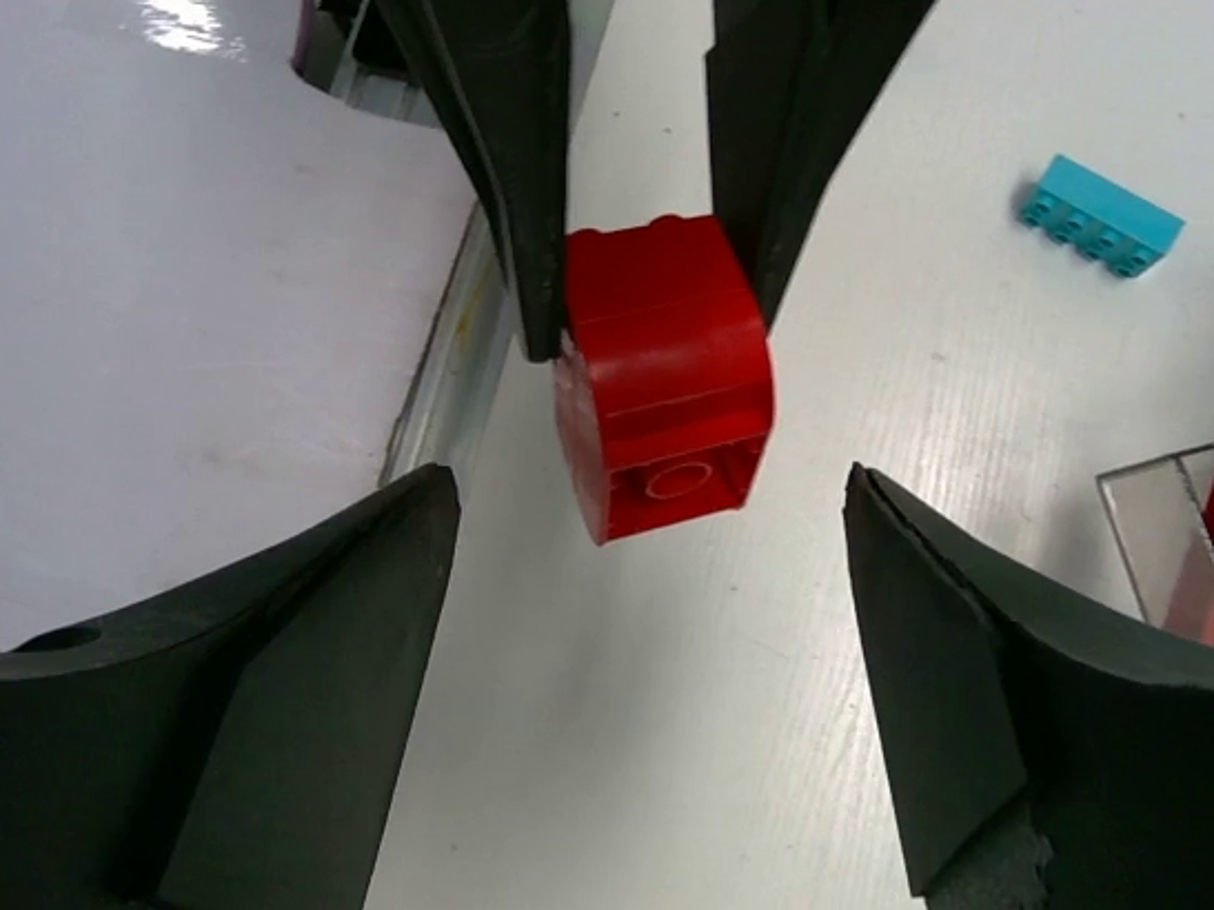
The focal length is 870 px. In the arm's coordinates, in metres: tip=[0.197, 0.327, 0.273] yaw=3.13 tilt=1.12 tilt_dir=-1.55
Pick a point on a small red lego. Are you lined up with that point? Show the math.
Small red lego: at (664, 382)
Going straight down, the gripper lands at: (657, 497)
Gap right in the image ≈ 0.004 m
Gap up in the image ≈ 0.016 m
Image right, in the arm's axes = (cos(yaw), sin(yaw)) = (cos(3.13), sin(3.13)) = (-1.000, 0.012)
Image up, in the arm's axes = (-sin(yaw), cos(yaw)) = (-0.012, -1.000)
Move = gap right * image right + gap up * image up = 0.004 * (-1.000, 0.012) + 0.016 * (-0.012, -1.000) = (-0.004, -0.016) m
Target = tip + move = (0.197, 0.327) + (-0.004, -0.016) = (0.193, 0.311) m
Distance to move = sqrt((-0.004)^2 + (-0.016)^2) = 0.016 m
Lined up (within 0.02 m)? 0.016 < 0.02, so yes
